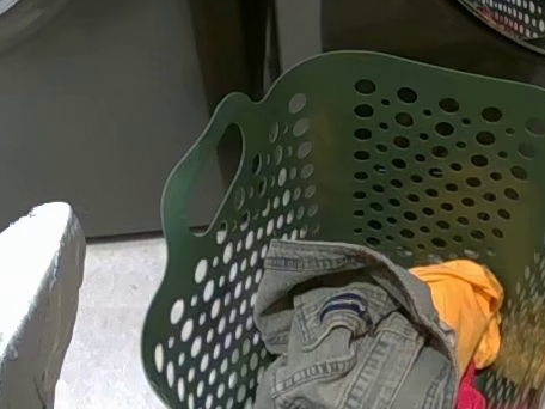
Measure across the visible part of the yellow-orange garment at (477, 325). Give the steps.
Real size ≈ 11.5 cm
Opposite edges: (448, 262), (493, 360)
Size in the image = sqrt((493 - 448)^2 + (360 - 262)^2) = 108 px
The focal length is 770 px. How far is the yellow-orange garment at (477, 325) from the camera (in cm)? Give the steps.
Depth = focal length * real size / size in the image = 770 * 11.5 / 108 = 82.0 cm
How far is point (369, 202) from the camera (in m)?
0.858
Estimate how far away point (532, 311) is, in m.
0.734
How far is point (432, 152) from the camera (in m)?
0.768
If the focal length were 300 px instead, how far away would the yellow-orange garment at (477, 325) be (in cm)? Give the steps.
Depth = focal length * real size / size in the image = 300 * 11.5 / 108 = 31.9 cm
